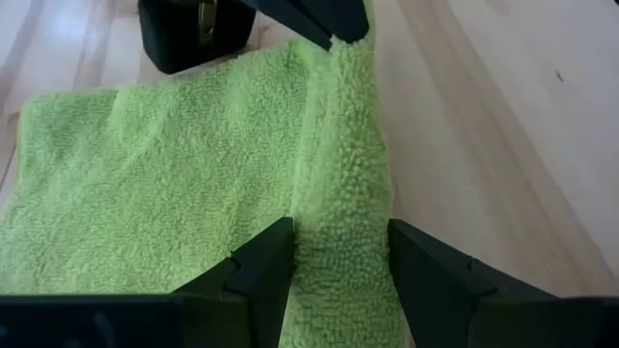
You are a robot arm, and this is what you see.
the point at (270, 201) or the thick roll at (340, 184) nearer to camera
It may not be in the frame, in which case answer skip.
The thick roll at (340, 184)
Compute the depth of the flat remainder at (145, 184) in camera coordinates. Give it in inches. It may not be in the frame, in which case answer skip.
6.6 inches
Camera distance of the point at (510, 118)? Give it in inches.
5.7 inches
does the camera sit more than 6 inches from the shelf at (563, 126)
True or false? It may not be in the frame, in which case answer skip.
skip
